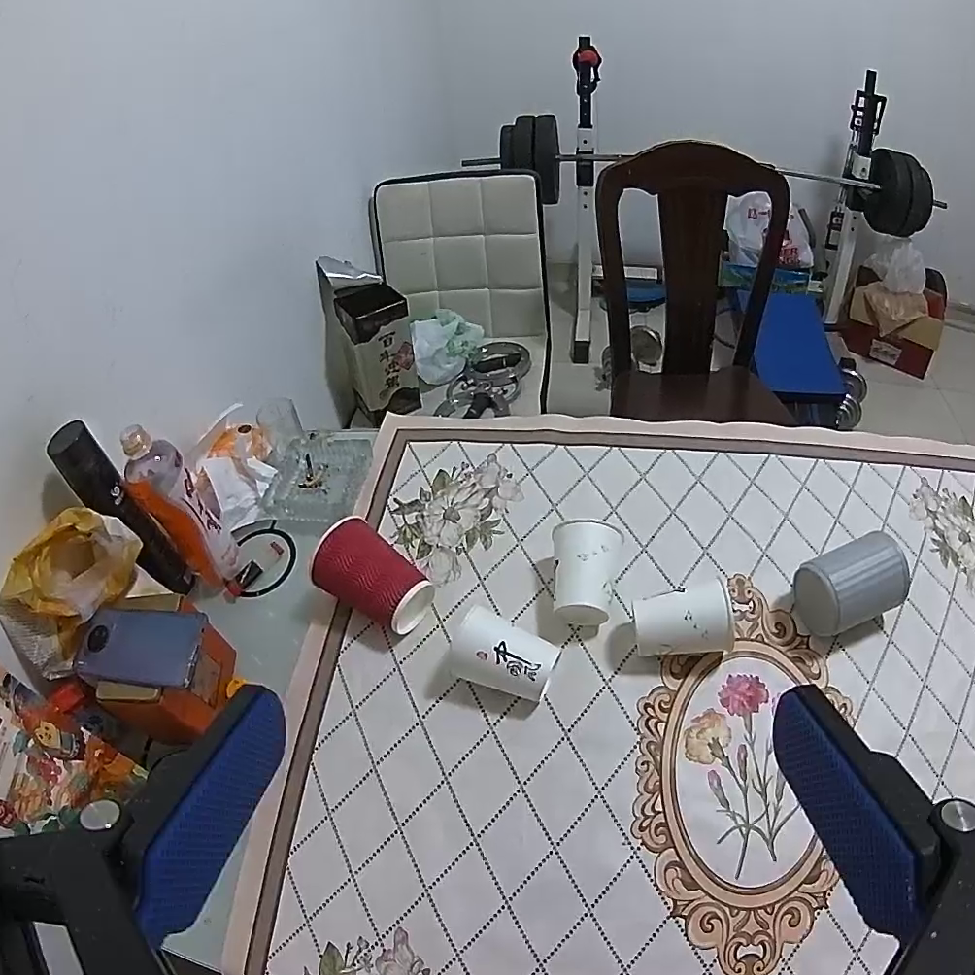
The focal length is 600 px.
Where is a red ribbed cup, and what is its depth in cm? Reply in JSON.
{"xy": [371, 573], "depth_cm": 55.9}
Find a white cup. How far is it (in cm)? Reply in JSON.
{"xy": [585, 575], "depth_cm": 55.6}
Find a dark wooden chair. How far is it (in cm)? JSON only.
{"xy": [691, 284], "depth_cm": 119.1}
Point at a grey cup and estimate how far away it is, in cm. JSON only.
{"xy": [852, 583], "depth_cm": 50.0}
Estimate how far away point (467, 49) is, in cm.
167.7
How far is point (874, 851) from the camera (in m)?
0.07
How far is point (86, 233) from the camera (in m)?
0.48
